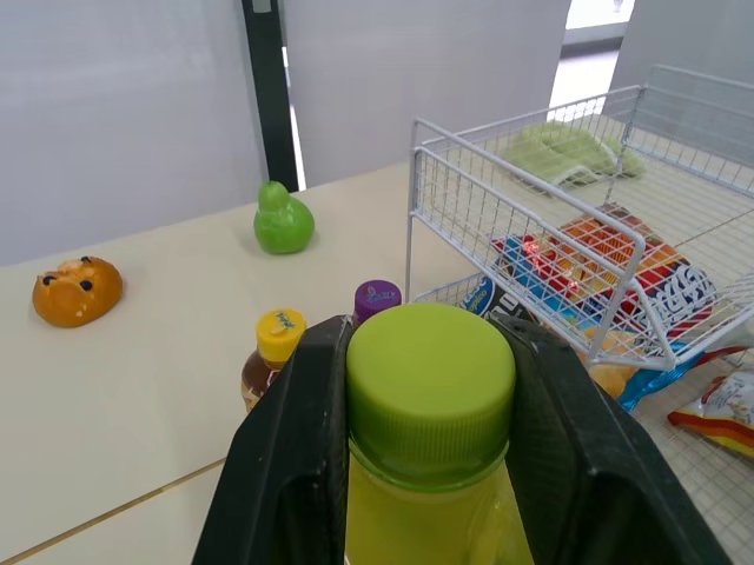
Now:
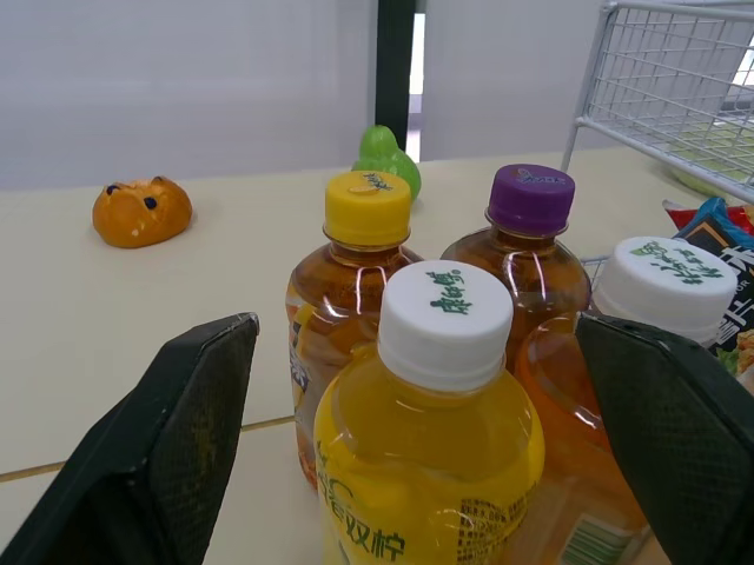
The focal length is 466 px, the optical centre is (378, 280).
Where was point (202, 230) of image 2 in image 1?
[134, 297]
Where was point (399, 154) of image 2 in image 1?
[293, 202]
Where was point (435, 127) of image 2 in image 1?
[319, 143]
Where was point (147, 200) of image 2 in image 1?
[83, 283]
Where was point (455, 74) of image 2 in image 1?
[329, 96]
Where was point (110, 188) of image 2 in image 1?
[46, 279]
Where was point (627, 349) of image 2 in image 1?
on the gripper
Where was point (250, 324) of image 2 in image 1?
on the gripper
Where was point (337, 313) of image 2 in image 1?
hidden
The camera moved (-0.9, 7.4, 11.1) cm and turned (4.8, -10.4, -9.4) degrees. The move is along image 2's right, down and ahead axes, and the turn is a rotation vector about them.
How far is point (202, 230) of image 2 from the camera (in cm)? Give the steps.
Same point in image 1: (134, 297)
Lens distortion: small
Without the rotation = (134, 297) rotated by (-4.8, 10.4, 9.4) degrees = (230, 303)
Parallax in y = 303 - 230 = 73 px
Pixels from centre = 303 - 280 = 23 px
Depth = (focal length × move down - pixels from centre × move ahead) / parallax = (466 × 7.4 - 23 × 11.1) / 73 = (3448.4 - 255.3) / 73 = 3193.1 / 73 = 43.7 cm
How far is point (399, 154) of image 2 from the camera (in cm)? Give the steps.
Same point in image 1: (293, 202)
Lens distortion: small
Without the rotation = (293, 202) rotated by (-4.8, 10.4, 9.4) degrees = (389, 237)
Parallax in y = 237 - 154 = 83 px
Pixels from centre = 237 - 280 = -43 px
Depth = (focal length × move down - pixels from centre × move ahead) / parallax = (466 × 7.4 - (-43) × 11.1) / 83 = (3448.4 - (-477.3)) / 83 = 3925.7 / 83 = 47.3 cm
